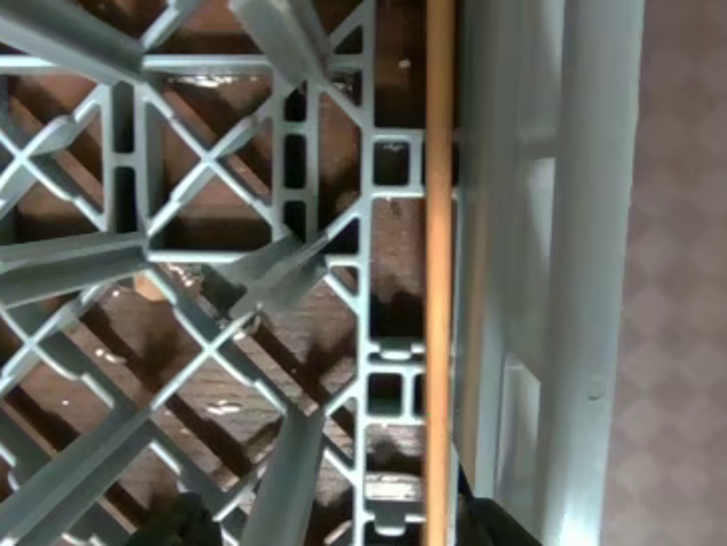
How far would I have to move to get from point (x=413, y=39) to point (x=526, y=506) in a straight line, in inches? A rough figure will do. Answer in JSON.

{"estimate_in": 5}

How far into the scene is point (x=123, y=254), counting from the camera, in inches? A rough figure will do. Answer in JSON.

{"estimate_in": 7}

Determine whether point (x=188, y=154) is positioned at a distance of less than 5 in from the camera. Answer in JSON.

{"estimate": false}

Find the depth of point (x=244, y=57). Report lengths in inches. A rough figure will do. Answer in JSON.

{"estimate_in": 7}

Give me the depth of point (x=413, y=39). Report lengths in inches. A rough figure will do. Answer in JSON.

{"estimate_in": 7}

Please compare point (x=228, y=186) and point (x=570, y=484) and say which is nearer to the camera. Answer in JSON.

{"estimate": "point (x=570, y=484)"}

